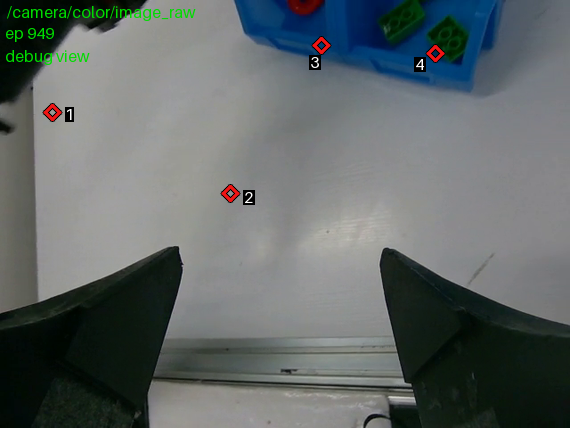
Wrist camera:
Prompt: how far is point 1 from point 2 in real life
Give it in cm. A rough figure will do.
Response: 55 centimetres

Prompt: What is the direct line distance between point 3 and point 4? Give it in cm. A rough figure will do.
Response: 14 centimetres

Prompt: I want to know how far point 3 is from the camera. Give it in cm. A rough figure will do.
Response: 42 centimetres

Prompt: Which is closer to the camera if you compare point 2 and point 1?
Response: point 2

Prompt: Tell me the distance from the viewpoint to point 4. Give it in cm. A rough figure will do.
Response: 41 centimetres

